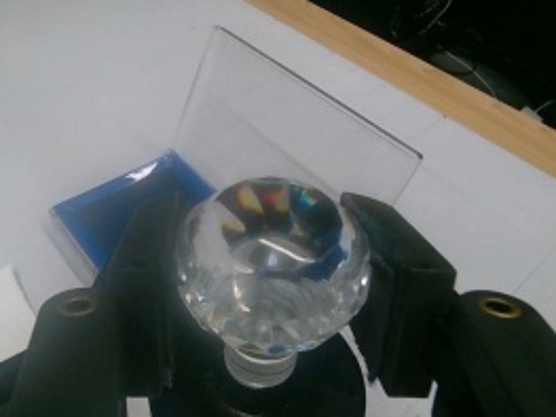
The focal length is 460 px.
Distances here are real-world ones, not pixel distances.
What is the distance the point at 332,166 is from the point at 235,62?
3.16 inches

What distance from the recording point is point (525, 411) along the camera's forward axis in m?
0.054

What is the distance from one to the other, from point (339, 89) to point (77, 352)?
0.371m

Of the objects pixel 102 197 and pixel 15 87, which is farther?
pixel 15 87

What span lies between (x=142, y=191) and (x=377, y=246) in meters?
0.205

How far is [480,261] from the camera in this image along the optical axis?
11.43 inches

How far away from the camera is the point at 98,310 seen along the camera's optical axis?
0.069 m

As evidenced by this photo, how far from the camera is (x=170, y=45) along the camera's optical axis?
41.6cm

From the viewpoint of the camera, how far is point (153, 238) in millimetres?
86

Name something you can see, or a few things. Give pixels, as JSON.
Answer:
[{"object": "crystal-knobbed stamp", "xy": [269, 267]}]

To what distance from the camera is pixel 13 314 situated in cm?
21.6

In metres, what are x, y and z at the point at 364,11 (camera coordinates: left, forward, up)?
(-0.270, 1.509, 0.624)

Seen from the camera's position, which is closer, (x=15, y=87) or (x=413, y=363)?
(x=413, y=363)

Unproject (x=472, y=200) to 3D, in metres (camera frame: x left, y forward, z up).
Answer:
(-0.130, 0.327, 0.005)

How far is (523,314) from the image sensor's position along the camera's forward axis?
0.072m

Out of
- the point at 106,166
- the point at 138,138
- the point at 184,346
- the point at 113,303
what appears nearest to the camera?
the point at 113,303

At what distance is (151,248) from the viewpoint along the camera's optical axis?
0.082 m

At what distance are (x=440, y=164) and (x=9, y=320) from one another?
0.299 m
